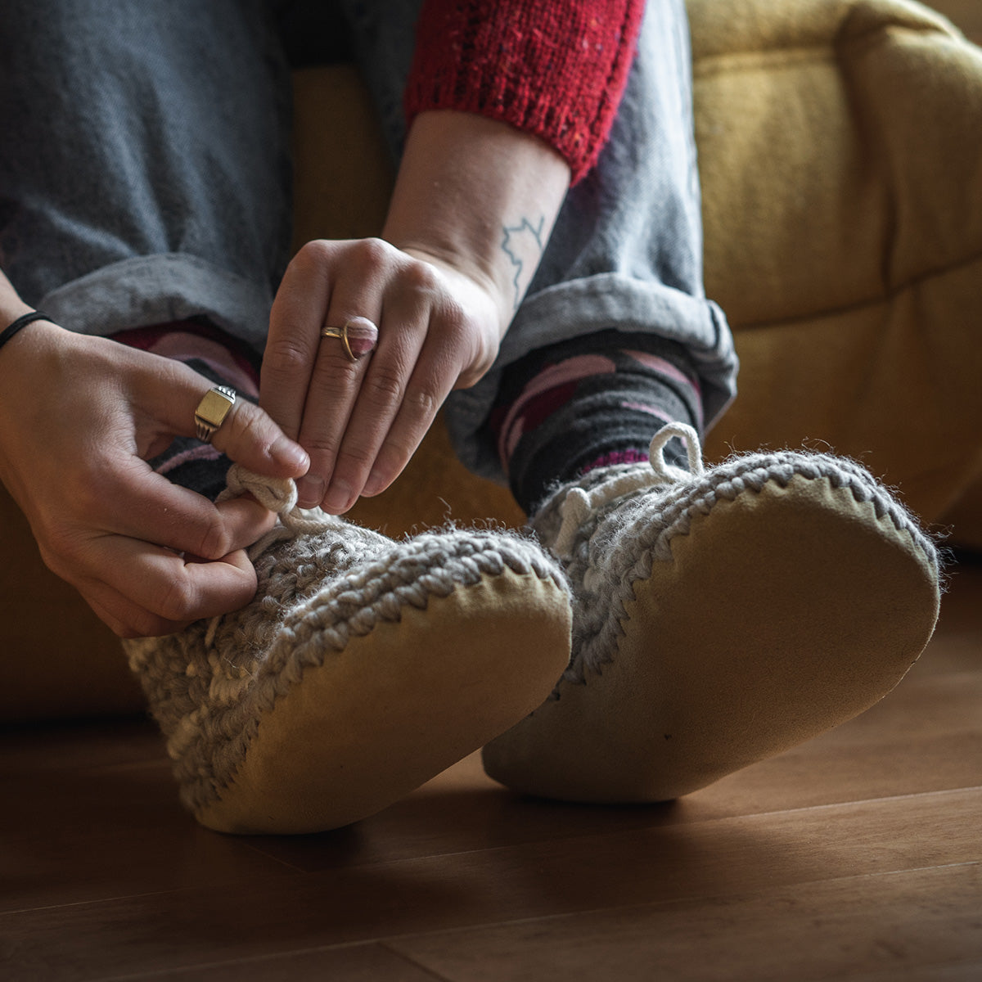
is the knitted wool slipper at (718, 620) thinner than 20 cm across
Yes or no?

Yes.

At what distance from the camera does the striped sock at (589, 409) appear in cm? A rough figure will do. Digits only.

71

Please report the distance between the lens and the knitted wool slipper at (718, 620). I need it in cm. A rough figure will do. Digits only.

55

